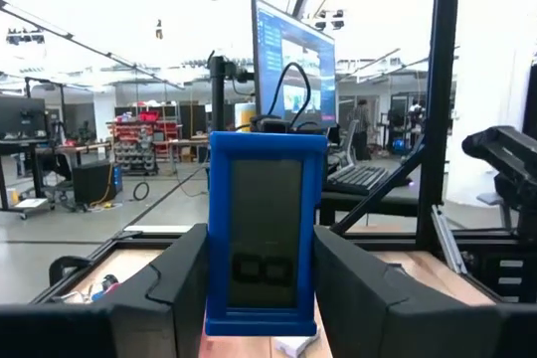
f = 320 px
<question>What move in the plane at right angles to the fingers makes the tool tip face the blue block head-on? Tell me briefly.</question>
<answer>0.2 cm right and 0.7 cm up, then it's aligned.</answer>
